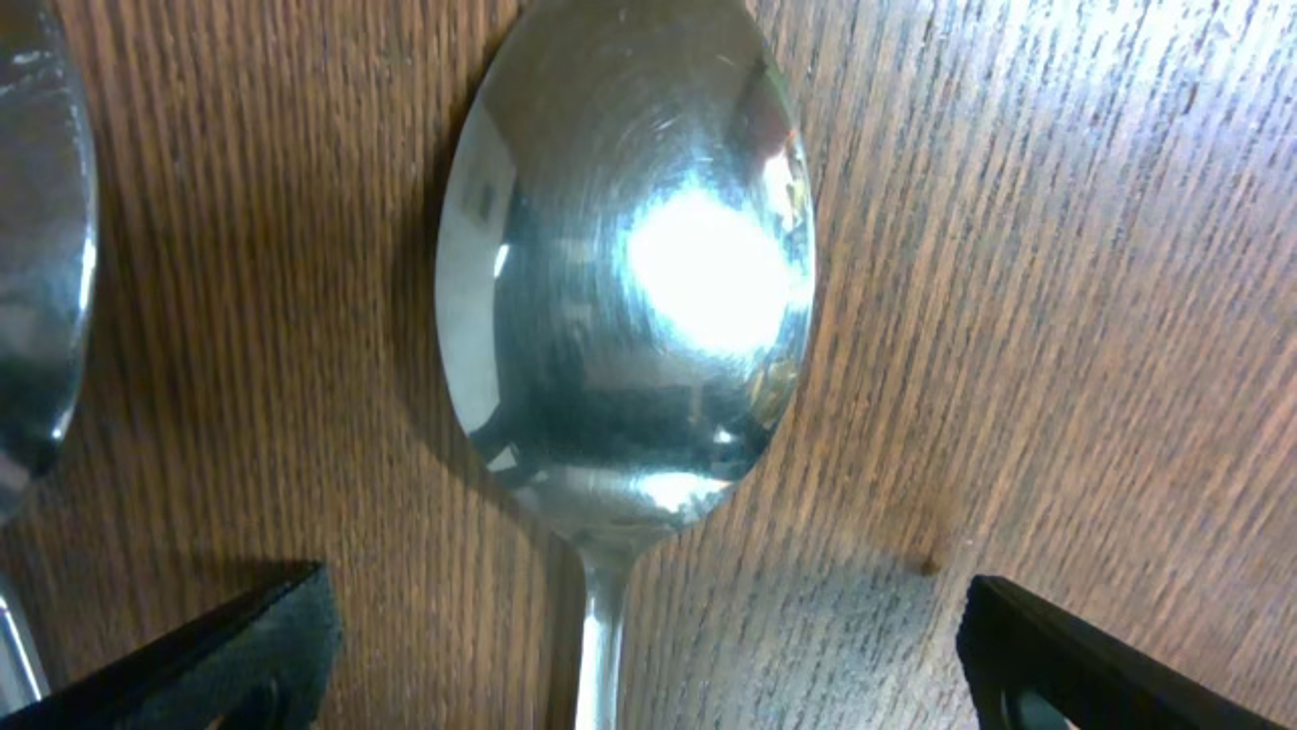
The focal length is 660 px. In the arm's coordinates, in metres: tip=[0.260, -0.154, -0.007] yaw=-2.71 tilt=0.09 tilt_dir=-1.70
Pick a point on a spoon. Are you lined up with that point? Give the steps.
Spoon: at (629, 305)
Going straight down, the gripper lands at: (639, 581)
Gap right in the picture ≈ -0.002 m
Gap up in the picture ≈ 0.046 m
Picture right, in the arm's axes = (cos(yaw), sin(yaw)) = (cos(-2.71), sin(-2.71)) = (-0.908, -0.418)
Picture up, in the arm's axes = (-sin(yaw), cos(yaw)) = (0.418, -0.908)
Move = gap right × picture right + gap up × picture up = -0.002 × (-0.908, -0.418) + 0.046 × (0.418, -0.908) = (0.021, -0.041) m
New position = tip + move = (0.260, -0.154) + (0.021, -0.041) = (0.281, -0.195) m
Length of the move = √(0.021² + (-0.041)²) = 0.046 m
Lined up (within 0.02 m)? 0.046 ≥ 0.02, so no
